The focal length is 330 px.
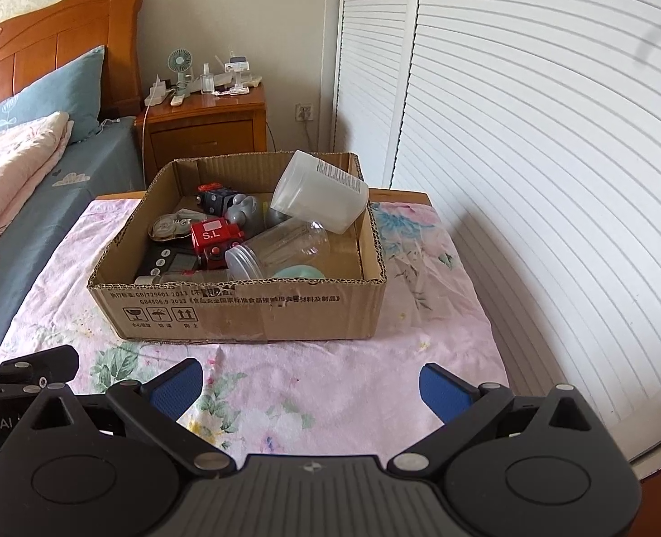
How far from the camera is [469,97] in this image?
0.480 metres

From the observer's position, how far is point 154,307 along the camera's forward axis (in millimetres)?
248

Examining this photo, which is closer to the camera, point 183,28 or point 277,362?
point 277,362

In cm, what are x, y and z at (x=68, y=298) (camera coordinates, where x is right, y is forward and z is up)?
(-31.2, 31.2, -3.1)

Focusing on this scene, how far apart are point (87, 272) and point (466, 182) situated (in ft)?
1.946

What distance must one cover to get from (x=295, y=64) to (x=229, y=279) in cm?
137.4

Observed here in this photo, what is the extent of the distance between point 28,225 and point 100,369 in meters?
0.605

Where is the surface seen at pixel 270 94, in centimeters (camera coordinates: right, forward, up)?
(-26.2, 136.7, 79.1)

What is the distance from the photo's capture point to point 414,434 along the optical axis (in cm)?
23.6

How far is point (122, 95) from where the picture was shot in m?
1.006

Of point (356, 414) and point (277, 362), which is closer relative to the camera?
point (356, 414)

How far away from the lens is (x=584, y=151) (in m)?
0.285

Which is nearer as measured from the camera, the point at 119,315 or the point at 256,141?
the point at 119,315

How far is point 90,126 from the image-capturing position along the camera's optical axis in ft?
2.922

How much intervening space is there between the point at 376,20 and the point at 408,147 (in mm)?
481

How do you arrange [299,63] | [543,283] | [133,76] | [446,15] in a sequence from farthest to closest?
[299,63], [133,76], [446,15], [543,283]

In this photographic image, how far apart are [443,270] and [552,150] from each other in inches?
8.50

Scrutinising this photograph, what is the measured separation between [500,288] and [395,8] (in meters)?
0.732

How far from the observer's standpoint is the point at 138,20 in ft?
3.084

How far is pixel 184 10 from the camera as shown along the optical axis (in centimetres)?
98.7

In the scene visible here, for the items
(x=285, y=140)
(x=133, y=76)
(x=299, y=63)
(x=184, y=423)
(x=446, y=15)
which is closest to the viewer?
(x=184, y=423)

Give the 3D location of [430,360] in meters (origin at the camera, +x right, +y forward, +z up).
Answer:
(0.090, 0.284, -0.081)

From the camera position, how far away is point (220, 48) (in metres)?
1.154
